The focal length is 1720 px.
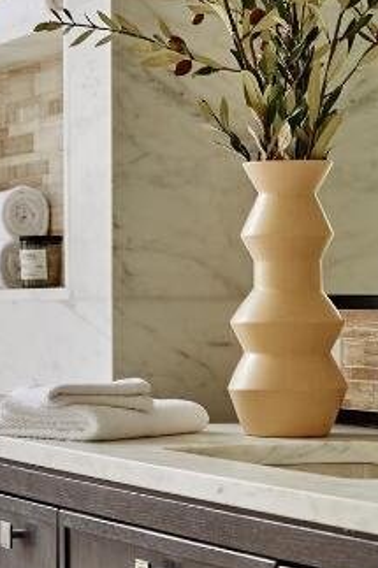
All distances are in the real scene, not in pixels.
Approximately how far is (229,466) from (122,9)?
3.33 ft

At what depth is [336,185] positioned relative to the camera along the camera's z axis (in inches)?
110

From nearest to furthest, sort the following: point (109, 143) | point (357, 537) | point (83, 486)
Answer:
point (357, 537) < point (83, 486) < point (109, 143)

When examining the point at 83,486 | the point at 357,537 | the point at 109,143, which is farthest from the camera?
the point at 109,143

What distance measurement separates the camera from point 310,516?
190 centimetres

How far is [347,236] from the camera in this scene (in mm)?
2786

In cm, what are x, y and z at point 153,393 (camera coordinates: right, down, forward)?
(-6, 19, 294)

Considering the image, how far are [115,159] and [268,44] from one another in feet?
1.46

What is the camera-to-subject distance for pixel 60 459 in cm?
247

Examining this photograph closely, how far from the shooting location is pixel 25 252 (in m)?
3.22

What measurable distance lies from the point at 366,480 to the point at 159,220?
38.5 inches

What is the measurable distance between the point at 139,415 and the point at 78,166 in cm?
60

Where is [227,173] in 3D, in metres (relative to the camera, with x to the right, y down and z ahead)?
(0.07, -0.19, 3.00)

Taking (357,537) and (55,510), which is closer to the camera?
(357,537)

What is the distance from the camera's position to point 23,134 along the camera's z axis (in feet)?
11.7

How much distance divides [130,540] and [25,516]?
35 centimetres

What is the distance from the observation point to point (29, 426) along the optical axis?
8.57ft

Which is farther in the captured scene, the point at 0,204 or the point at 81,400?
the point at 0,204

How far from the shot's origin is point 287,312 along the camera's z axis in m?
2.54

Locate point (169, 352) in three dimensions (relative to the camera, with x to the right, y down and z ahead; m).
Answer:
(-0.03, 0.12, 2.94)

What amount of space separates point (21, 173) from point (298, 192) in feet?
3.83

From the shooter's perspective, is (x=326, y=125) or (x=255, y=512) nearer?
(x=255, y=512)

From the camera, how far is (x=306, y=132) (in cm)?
253
